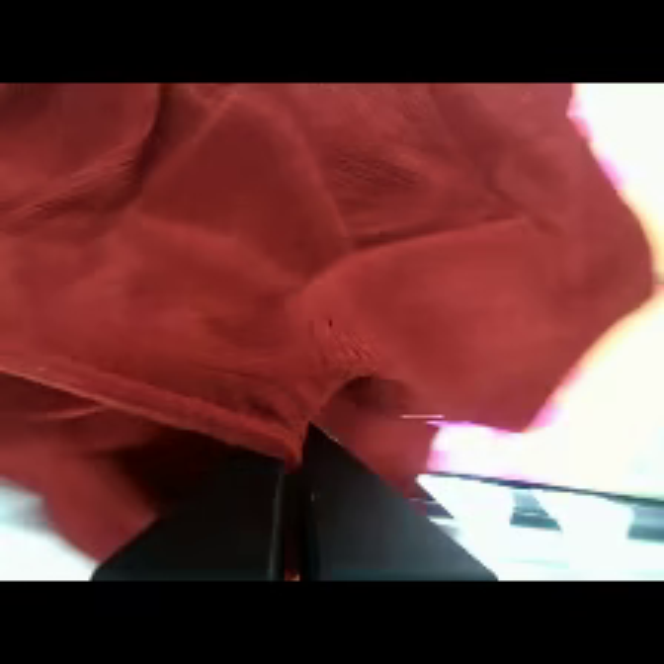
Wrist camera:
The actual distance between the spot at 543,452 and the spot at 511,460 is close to 1.7 centimetres.
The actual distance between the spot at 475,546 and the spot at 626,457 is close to 9.1 centimetres.
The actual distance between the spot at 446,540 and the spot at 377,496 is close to 2.7 centimetres.
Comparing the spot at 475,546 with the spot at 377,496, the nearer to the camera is the spot at 377,496.
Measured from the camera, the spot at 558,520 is 36.2 centimetres away.
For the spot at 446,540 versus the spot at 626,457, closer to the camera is the spot at 446,540.
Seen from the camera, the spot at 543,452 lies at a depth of 35.1 centimetres.
